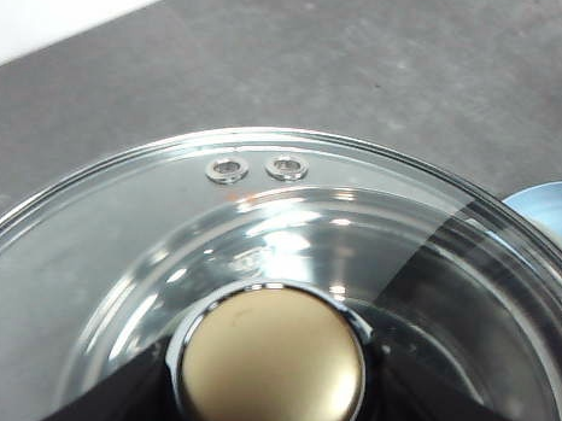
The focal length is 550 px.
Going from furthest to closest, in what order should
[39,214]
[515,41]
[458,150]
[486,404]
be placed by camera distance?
[515,41] → [458,150] → [39,214] → [486,404]

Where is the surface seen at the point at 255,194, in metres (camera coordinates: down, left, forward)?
(-0.005, 0.009, 0.181)

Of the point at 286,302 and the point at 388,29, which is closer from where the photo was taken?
the point at 286,302

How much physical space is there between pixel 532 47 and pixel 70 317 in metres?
0.580

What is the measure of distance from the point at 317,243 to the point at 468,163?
0.364m

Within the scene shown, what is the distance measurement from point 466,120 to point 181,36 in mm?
334

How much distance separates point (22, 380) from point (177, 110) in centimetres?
44.5

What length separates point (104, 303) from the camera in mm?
162

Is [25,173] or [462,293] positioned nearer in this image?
[462,293]

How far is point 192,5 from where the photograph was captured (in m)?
0.691

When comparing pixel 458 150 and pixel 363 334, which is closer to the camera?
pixel 363 334

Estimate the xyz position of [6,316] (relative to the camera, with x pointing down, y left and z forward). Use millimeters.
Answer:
(31, 81, 159)

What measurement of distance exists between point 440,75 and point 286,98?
0.161 m

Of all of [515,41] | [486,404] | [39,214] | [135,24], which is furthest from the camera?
[135,24]

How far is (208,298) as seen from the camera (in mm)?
118

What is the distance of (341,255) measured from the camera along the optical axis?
0.569 ft

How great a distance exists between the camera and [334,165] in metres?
0.192

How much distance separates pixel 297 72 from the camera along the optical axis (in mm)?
594

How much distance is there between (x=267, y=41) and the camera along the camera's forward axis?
2.071 feet

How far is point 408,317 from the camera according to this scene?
16.7cm

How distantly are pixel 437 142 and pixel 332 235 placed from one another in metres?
0.373

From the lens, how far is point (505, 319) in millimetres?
160

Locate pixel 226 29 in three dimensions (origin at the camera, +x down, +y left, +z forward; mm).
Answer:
(-211, 64, 652)
